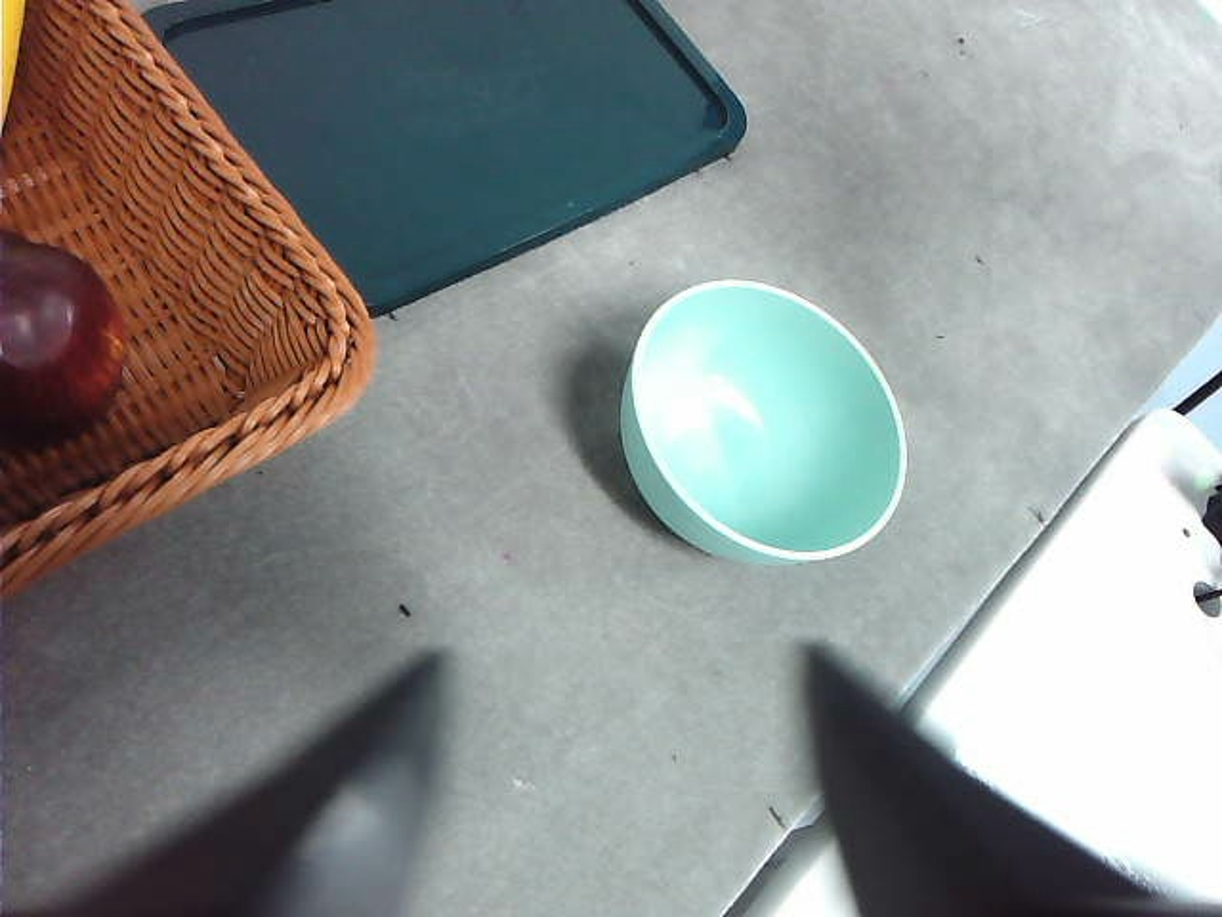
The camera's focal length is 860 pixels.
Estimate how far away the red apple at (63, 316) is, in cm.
25.6
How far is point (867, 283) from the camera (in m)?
0.47
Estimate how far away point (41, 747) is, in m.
0.25
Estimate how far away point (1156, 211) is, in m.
0.61
